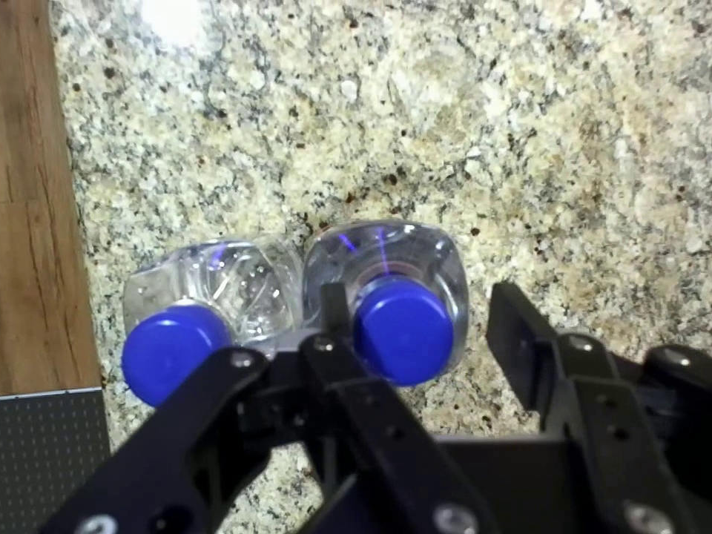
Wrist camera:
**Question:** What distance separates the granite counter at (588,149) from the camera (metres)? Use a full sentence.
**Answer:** The z-distance from the camera to the granite counter at (588,149) is 0.34 metres.

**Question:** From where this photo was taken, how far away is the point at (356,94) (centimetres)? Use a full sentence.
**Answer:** Along the camera's viewing axis, the point at (356,94) is 33 centimetres out.

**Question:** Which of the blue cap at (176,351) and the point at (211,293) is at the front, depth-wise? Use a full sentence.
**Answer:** Between the blue cap at (176,351) and the point at (211,293), the one closer to the camera is the blue cap at (176,351).

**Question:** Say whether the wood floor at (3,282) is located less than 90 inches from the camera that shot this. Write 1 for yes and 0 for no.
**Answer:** 1

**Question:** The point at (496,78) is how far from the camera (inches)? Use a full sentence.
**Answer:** The estimated depth of the point at (496,78) from the camera is 13 inches.

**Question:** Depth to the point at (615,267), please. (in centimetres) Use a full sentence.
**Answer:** In camera coordinates, the point at (615,267) has a depth of 34 centimetres.

